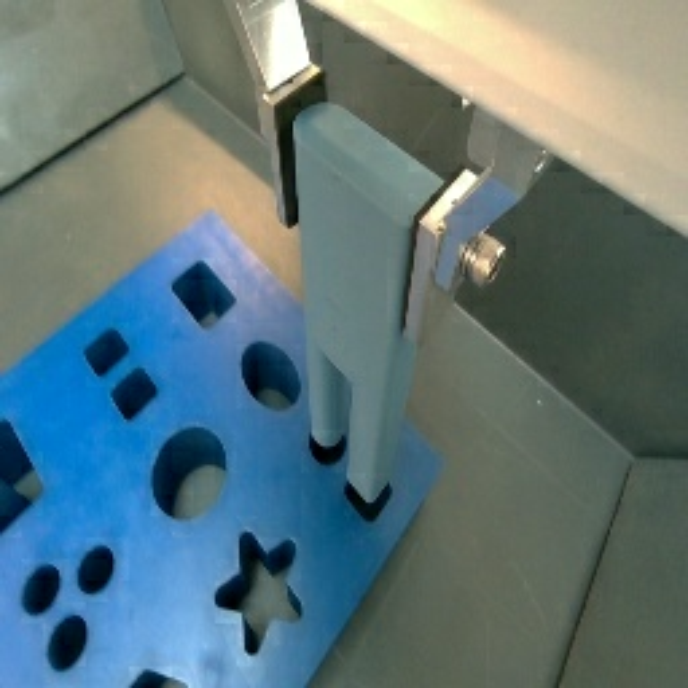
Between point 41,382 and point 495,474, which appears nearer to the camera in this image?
point 41,382

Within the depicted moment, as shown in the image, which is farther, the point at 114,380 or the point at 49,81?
the point at 49,81

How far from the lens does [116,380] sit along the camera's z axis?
0.887 feet

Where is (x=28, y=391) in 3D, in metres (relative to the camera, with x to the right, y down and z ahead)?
(-0.195, 0.022, 0.263)

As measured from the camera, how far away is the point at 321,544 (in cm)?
23.7

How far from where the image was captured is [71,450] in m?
0.249

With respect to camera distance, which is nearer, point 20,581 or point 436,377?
point 20,581

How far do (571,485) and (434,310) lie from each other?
10.24 inches

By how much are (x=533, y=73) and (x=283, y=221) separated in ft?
0.298

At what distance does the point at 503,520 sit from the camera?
0.984ft

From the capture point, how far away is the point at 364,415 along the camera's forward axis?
169 mm

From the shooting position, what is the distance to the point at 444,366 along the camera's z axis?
0.351m

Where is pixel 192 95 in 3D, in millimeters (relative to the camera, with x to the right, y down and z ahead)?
(-165, -214, 477)

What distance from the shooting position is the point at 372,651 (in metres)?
0.260

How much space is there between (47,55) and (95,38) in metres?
0.048

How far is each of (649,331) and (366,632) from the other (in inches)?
9.41

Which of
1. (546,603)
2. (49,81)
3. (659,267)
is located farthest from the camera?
(49,81)

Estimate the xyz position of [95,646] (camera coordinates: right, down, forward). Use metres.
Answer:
(-0.121, 0.114, 0.209)

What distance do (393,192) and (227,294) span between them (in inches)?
8.79

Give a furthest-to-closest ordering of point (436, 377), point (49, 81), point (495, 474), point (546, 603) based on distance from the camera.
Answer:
point (49, 81)
point (436, 377)
point (495, 474)
point (546, 603)

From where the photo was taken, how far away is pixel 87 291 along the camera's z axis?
1.164 feet

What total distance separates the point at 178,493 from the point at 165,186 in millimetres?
239

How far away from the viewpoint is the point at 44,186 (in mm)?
402
